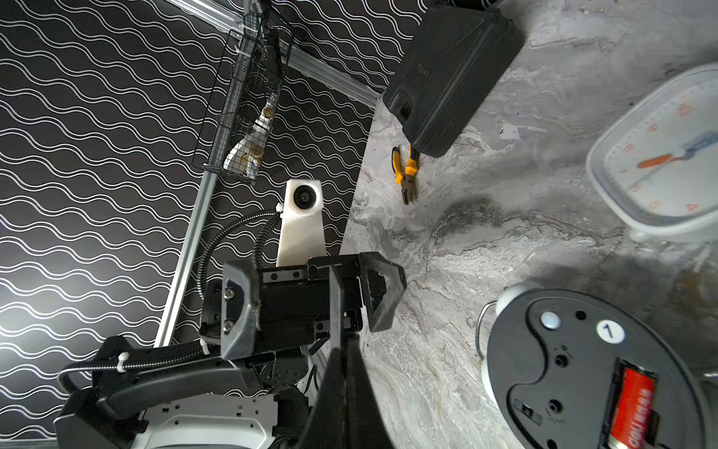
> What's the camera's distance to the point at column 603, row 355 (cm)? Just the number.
16.5
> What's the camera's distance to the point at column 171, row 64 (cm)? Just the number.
64.2
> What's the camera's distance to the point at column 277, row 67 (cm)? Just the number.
62.3
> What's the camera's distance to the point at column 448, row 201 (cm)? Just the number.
39.8
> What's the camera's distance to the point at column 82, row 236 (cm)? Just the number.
57.7
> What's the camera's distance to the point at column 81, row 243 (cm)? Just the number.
57.7
